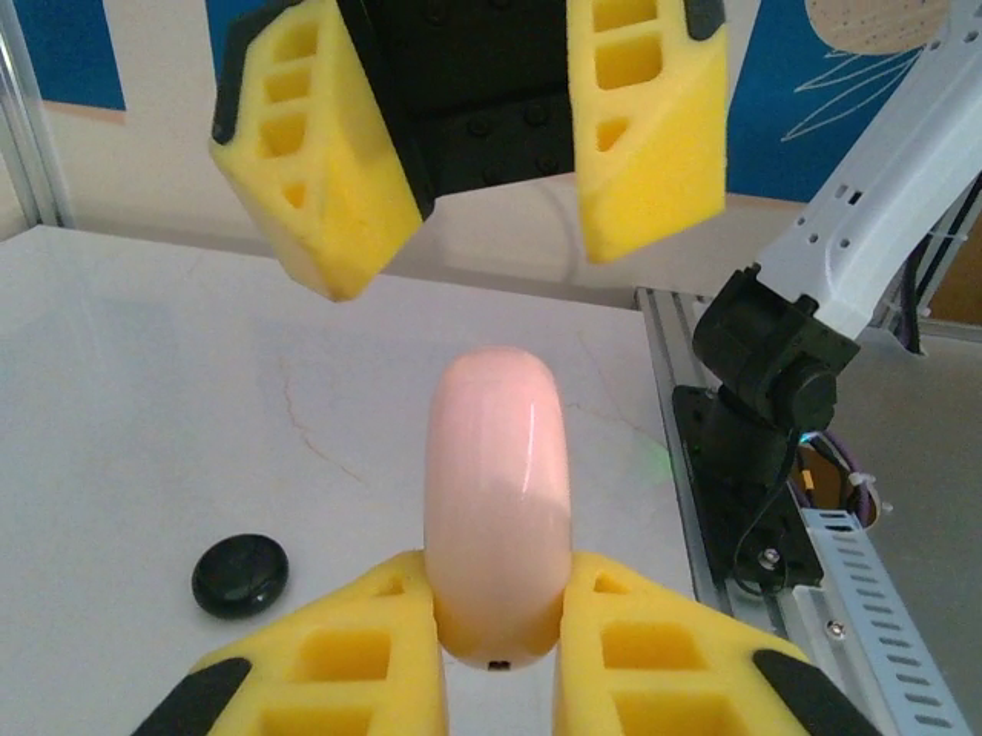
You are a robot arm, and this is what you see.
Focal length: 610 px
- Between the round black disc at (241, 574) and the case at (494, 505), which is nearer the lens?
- the case
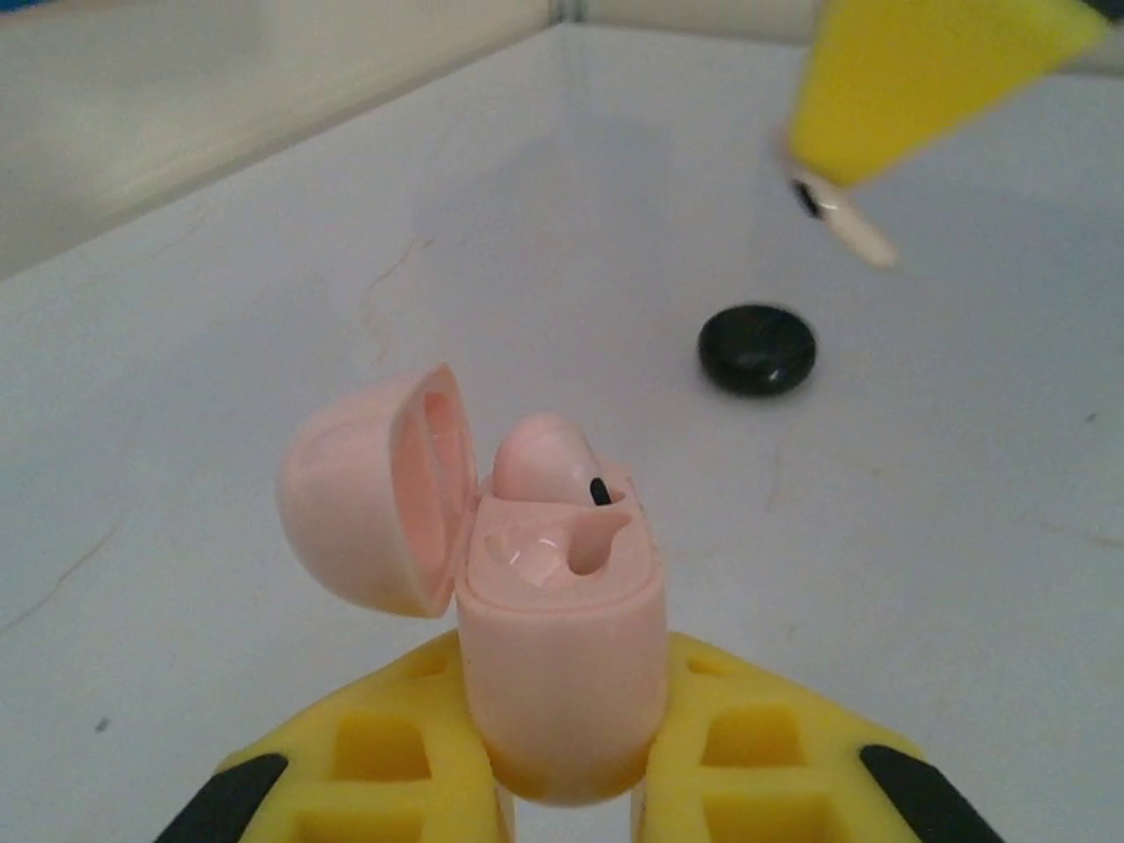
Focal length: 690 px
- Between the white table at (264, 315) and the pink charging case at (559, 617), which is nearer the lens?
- the pink charging case
